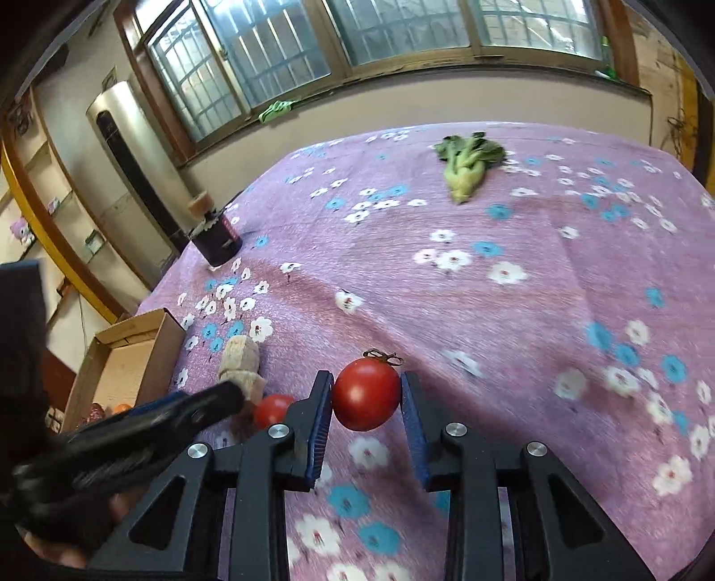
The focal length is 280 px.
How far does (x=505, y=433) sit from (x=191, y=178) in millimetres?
2219

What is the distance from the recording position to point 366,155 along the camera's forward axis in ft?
1.358

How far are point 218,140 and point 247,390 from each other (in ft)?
5.761

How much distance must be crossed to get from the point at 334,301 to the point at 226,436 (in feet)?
0.411

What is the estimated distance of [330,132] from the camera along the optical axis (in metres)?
1.106

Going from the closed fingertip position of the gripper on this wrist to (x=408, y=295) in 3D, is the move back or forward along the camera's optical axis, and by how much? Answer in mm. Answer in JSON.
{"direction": "forward", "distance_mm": 62}

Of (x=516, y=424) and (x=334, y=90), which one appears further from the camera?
(x=334, y=90)

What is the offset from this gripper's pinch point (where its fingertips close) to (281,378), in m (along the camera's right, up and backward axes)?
(-0.058, -0.012, -0.049)

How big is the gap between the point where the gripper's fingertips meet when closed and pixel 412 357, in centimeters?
3.3

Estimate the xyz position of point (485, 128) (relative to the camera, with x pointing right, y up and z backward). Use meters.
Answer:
(0.212, 0.316, -0.376)

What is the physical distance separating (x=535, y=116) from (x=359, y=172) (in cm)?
93.6

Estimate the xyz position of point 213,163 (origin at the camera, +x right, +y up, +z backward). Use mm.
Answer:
(-984, 940, -1423)

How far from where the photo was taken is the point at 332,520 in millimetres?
111

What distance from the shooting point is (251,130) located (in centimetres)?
118.7

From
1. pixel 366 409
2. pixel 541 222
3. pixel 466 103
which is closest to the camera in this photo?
pixel 366 409

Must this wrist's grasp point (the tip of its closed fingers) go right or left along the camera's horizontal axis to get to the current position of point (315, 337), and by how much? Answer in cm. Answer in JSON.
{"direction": "left", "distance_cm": 3.6}

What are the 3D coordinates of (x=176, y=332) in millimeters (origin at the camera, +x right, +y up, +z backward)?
(-196, -26, -238)

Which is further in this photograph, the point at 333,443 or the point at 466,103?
the point at 466,103

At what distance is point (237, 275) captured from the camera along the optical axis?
0.285 meters

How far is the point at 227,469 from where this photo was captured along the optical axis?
61 millimetres

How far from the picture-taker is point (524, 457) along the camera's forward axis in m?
0.060

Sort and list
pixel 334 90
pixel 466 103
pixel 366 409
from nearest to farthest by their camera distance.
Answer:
pixel 366 409, pixel 466 103, pixel 334 90

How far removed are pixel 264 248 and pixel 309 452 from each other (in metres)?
0.282

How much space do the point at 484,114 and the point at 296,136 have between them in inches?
35.14

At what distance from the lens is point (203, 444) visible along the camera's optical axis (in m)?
0.064

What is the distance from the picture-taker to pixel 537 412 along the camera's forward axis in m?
0.113

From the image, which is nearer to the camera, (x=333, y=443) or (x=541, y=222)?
(x=333, y=443)
